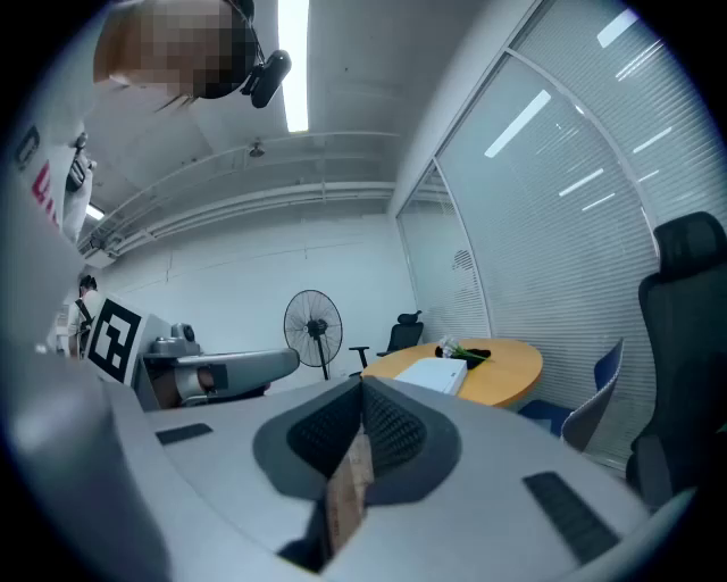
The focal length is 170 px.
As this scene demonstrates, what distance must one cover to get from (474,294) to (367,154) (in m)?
2.501

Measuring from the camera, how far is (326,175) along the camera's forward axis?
94.42 inches

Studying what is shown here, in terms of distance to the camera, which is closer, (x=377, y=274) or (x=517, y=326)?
(x=517, y=326)

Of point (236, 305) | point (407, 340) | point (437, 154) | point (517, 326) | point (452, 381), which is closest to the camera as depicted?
point (452, 381)

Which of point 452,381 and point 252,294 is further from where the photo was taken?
point 252,294

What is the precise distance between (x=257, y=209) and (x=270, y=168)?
0.886 m

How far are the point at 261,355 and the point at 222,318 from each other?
2728 millimetres

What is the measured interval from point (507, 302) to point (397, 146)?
2.334 m

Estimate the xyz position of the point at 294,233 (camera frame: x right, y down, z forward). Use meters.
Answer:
(-1.076, -0.860, 2.394)

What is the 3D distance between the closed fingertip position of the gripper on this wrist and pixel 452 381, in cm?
60.0

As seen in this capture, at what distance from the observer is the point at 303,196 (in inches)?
81.26

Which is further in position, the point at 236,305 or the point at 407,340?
the point at 236,305

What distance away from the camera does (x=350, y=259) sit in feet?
8.002

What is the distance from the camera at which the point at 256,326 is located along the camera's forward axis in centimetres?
206.8

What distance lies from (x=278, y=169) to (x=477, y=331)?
3.425m

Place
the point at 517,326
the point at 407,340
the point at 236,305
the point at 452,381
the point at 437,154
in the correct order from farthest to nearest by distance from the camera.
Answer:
the point at 236,305 → the point at 407,340 → the point at 437,154 → the point at 517,326 → the point at 452,381

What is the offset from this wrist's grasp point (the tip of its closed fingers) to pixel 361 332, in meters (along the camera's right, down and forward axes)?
(-0.050, 0.510, 2.139)

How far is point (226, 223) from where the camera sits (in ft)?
7.313

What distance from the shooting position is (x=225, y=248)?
2.163 meters

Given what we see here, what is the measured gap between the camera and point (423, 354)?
1.134 m

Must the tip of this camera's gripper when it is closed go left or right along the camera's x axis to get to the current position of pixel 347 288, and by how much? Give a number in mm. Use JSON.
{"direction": "left", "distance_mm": 256}

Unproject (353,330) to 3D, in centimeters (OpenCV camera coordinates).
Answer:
(-16.3, 53.2, 224.1)

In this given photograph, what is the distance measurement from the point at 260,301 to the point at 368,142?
2909 millimetres

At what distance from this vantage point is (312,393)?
0.277 ft

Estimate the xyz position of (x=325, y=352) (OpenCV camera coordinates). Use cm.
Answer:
(-41.9, 64.4, 167.6)

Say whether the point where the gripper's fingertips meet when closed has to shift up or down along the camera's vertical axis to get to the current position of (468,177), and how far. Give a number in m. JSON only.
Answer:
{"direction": "up", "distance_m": 0.926}

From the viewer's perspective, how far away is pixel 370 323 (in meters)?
2.279
